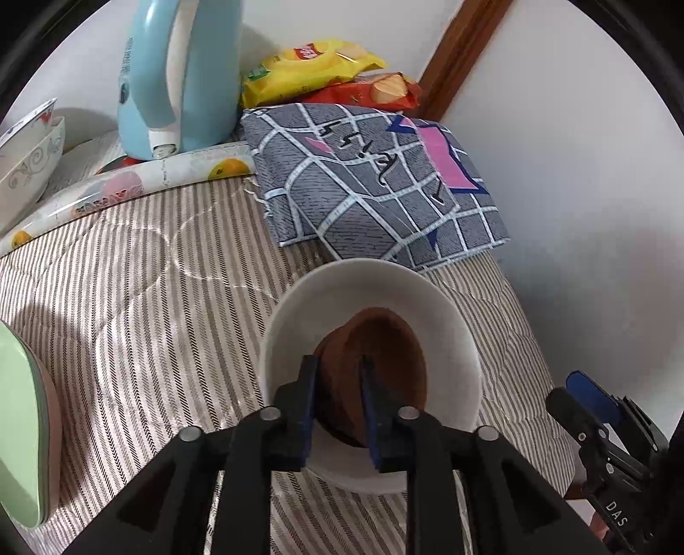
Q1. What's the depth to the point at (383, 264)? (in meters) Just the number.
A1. 0.149

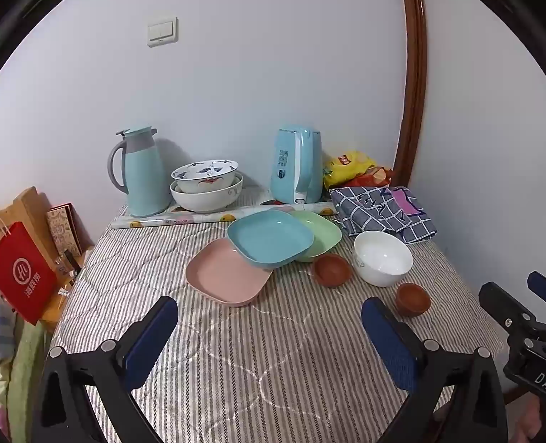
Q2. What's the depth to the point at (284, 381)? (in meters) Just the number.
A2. 0.232

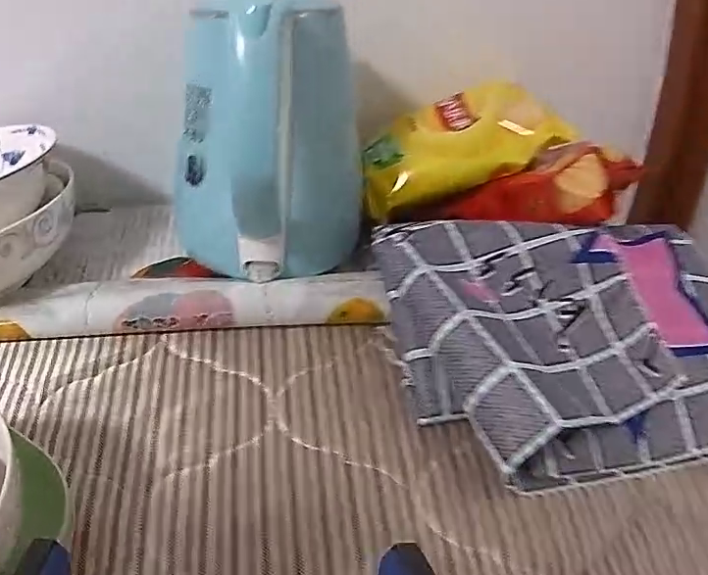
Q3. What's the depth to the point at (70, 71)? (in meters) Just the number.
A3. 0.472

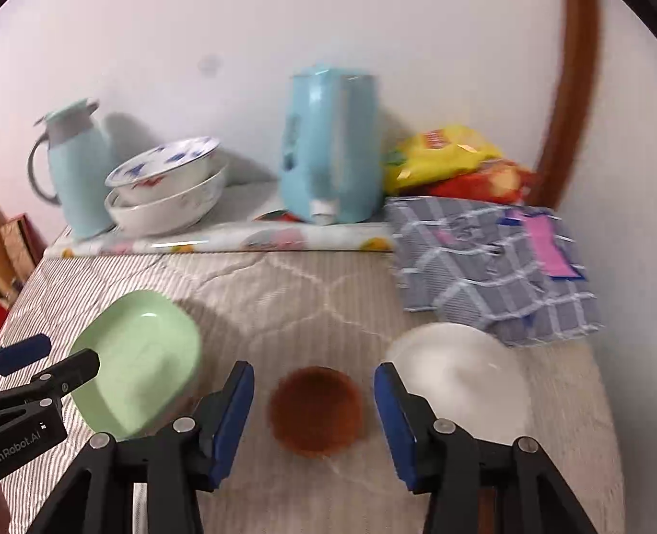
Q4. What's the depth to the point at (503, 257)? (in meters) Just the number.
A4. 0.306

